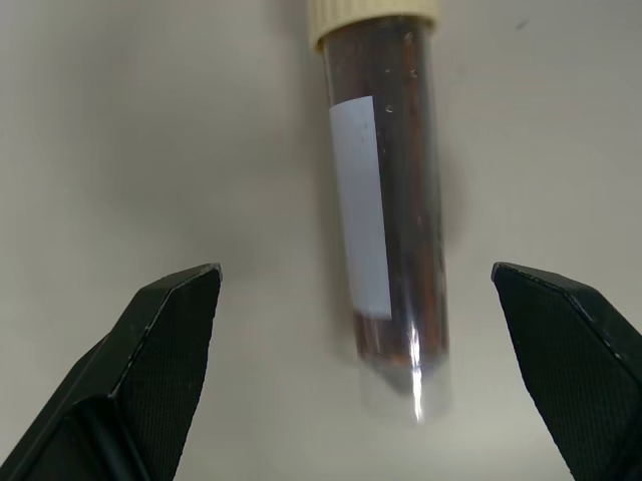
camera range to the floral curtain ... floral curtain not found
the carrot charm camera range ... not in the image
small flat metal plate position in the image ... not in view
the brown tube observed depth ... 10cm
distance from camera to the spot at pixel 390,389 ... 12cm
